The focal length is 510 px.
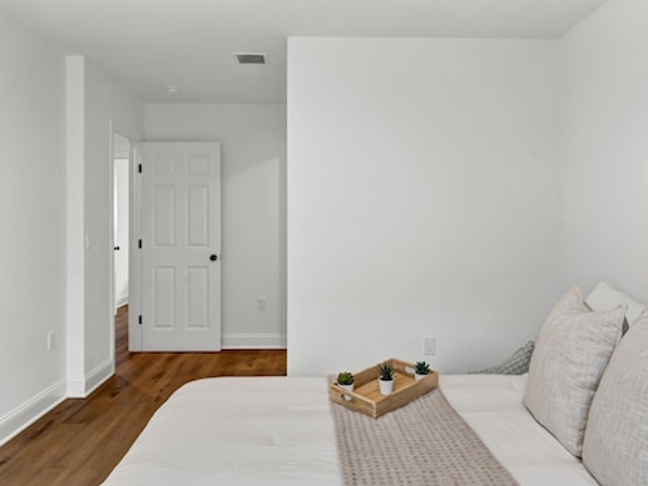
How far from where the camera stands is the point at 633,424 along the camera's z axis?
1.24 meters

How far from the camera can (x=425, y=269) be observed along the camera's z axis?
3347 mm

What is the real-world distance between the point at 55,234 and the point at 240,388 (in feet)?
6.84

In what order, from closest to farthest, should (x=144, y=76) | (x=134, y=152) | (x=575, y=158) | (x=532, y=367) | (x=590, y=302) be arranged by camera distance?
(x=532, y=367), (x=590, y=302), (x=575, y=158), (x=144, y=76), (x=134, y=152)

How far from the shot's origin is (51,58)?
11.1 ft

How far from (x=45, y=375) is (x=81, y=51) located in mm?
2189

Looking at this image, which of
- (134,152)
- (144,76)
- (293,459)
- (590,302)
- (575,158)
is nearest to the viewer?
(293,459)

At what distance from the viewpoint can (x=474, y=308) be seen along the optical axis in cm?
337

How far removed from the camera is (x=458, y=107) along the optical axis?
3.31m

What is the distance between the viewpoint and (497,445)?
5.29 ft

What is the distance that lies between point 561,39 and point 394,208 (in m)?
1.53

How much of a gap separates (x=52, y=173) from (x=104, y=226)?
0.75m

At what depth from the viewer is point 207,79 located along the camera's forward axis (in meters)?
4.15

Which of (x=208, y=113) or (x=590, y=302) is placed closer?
(x=590, y=302)

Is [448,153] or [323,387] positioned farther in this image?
[448,153]

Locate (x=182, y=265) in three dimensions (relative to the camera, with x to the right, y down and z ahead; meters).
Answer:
(-1.39, 0.22, 4.99)

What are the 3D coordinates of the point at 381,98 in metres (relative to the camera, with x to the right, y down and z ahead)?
(0.37, -0.93, 3.27)

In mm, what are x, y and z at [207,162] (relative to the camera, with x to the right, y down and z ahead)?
(-1138, -784, 4953)

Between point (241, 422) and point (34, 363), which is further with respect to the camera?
point (34, 363)

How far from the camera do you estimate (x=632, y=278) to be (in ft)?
8.42

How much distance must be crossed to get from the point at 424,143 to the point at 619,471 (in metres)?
2.37

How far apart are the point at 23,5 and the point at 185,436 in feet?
8.14

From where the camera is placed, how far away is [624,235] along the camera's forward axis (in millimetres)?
2629
